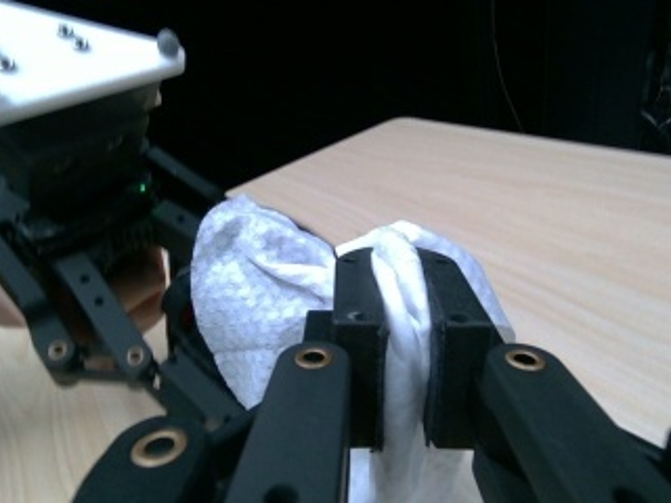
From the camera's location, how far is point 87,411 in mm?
289

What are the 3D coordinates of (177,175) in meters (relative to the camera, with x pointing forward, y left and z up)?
(0.184, 0.064, 0.031)

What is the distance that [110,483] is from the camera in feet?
0.159

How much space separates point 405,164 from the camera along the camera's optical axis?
0.522 metres

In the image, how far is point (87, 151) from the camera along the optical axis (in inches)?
5.64

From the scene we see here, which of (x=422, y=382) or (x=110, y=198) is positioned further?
(x=110, y=198)

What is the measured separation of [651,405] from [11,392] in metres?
0.392

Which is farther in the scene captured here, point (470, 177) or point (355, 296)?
point (470, 177)

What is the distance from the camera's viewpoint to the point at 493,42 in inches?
55.04

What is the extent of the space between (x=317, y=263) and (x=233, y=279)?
20mm

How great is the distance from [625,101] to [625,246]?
1.438 meters

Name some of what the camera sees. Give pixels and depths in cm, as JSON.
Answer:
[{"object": "bunched white wipe", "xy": [263, 283], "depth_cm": 10.6}]

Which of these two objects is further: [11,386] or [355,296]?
[11,386]

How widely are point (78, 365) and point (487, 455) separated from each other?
130 mm

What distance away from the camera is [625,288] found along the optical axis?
0.280 meters

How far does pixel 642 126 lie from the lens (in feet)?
4.891

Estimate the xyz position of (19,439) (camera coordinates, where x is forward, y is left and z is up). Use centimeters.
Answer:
(28.1, 19.3, -11.5)

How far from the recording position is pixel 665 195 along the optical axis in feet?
1.171
